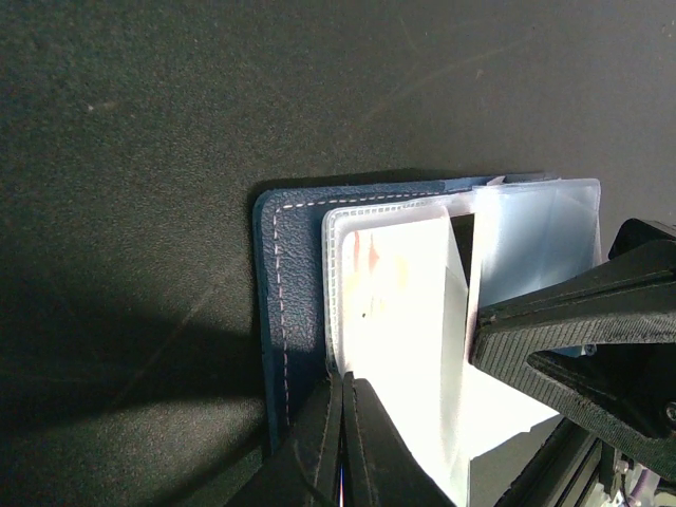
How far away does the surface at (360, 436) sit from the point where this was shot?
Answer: roughly 6.5 cm
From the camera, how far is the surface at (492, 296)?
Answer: roughly 13.4 cm
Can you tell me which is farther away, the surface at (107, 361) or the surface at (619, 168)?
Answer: the surface at (619, 168)
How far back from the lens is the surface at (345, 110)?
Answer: roughly 9.6 cm
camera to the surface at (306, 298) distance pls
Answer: roughly 8.8 cm
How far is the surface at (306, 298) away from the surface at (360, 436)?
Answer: roughly 3.2 cm
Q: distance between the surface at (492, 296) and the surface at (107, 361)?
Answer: roughly 11.1 cm
